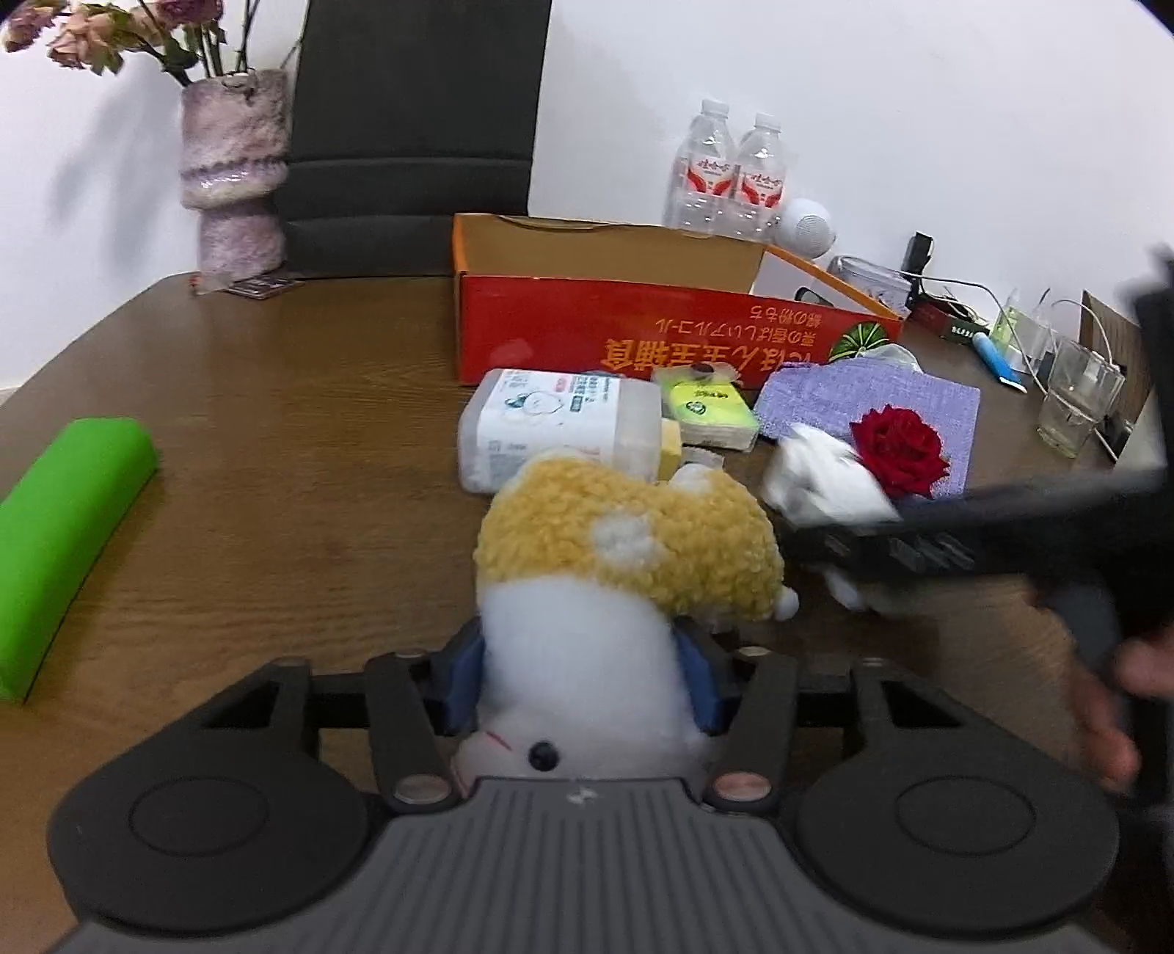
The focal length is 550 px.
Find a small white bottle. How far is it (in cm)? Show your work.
Pixel: (519, 415)
Endpoints: (458, 431), (661, 431)
Apparent span = 661 - 458 = 203 px
Real span ≈ 8.5 cm
Depth = focal length · real span / apparent span = 550 · 8.5 / 203 = 23.0 cm
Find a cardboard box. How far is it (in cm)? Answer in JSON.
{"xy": [548, 293], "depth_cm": 29.4}
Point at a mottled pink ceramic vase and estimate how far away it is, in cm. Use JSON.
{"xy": [234, 117], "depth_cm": 36.1}
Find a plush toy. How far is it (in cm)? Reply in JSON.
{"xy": [588, 558], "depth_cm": 12.3}
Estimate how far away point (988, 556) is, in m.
0.132
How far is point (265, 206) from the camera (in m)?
0.456
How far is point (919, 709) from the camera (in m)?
0.076
